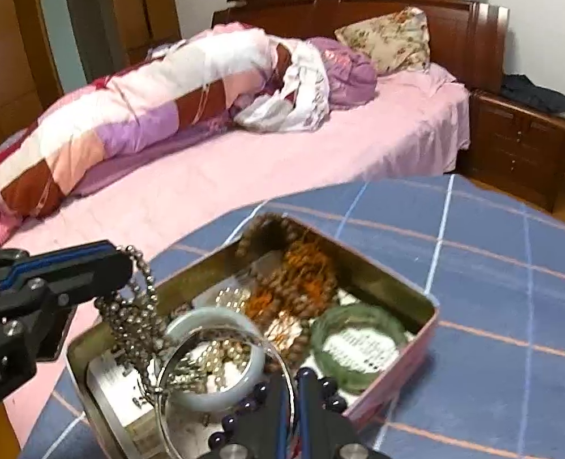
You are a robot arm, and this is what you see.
Give a pixel on the open metal tin, and its distance along the optical axis in m. Answer none if you can't see it.
column 413, row 319, 0.208 m
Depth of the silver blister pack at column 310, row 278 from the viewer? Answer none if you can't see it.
none
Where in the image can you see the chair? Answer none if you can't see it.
none
